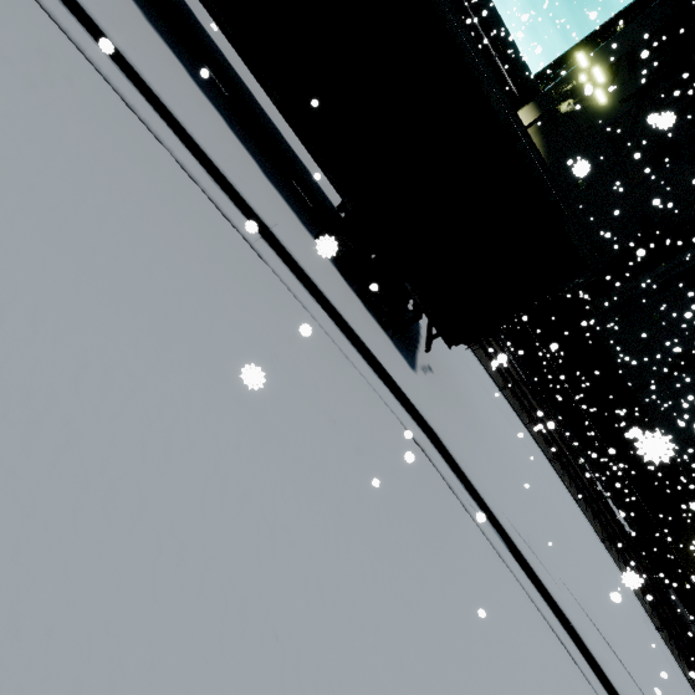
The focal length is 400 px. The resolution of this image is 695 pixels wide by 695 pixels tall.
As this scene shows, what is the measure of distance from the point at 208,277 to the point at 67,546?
3081 millimetres

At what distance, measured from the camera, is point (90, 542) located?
234 centimetres

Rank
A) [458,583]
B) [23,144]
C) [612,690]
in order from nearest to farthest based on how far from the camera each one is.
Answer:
[23,144], [458,583], [612,690]

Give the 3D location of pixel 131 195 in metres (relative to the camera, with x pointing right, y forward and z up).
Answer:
(-2.35, 4.29, 1.64)

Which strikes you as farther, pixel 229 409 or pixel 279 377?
pixel 279 377

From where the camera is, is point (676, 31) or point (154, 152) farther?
point (676, 31)

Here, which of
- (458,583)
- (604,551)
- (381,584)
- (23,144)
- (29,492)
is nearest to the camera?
(29,492)

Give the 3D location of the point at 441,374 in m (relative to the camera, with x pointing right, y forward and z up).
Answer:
(2.26, 9.61, -0.66)

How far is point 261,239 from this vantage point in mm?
6111

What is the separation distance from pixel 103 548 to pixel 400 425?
5054 millimetres

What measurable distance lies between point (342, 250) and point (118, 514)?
19.4 feet

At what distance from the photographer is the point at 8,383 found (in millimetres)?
2431

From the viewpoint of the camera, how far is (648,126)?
22.1 meters

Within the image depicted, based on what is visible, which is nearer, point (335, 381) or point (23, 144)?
point (23, 144)

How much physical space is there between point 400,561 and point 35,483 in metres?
3.93

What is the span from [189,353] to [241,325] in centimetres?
100

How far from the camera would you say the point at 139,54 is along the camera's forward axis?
5633 mm

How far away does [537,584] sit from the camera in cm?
772

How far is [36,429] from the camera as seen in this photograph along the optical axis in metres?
2.43

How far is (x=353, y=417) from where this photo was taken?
568 cm

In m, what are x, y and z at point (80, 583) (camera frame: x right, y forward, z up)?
(-1.51, 2.20, -1.34)

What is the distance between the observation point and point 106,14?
215 inches

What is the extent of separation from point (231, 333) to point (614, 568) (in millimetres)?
18610
